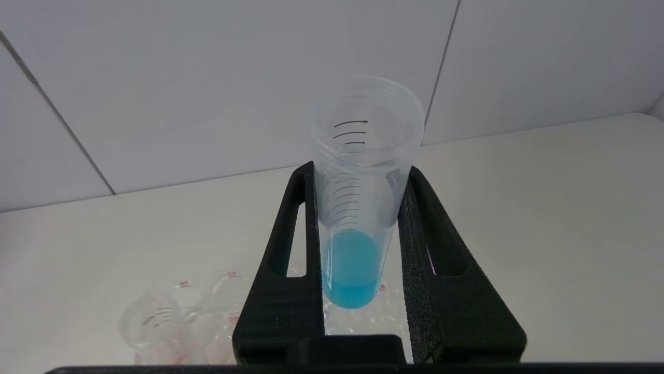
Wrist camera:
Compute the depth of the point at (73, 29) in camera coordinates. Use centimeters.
26.8

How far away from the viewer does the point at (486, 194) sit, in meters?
0.418

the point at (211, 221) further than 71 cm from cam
No

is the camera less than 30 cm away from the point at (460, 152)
No

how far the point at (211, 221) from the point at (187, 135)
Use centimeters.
10.0

